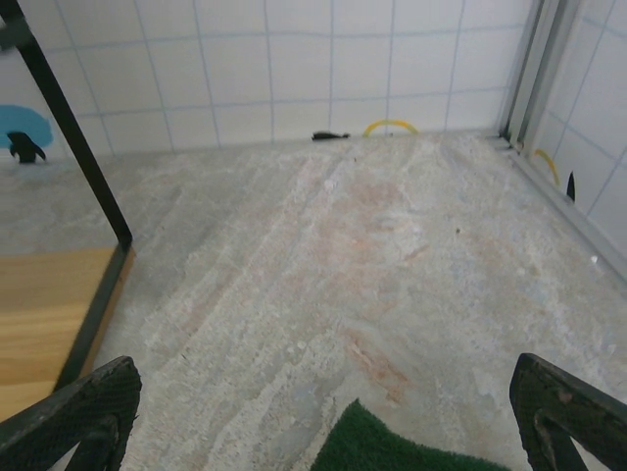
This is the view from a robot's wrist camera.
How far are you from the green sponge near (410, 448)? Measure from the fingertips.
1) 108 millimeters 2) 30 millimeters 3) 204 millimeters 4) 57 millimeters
1
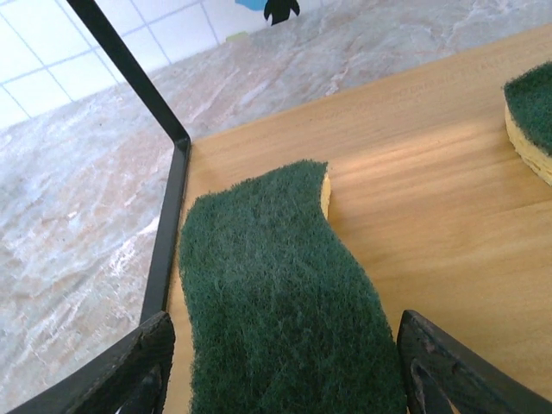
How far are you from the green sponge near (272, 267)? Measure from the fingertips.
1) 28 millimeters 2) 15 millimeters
1
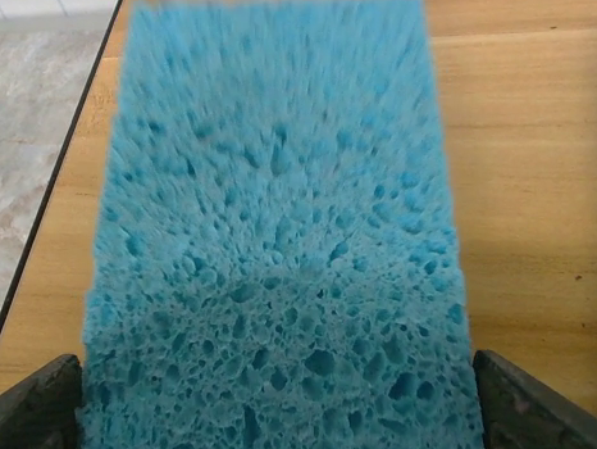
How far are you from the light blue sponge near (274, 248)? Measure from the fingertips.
25 millimeters
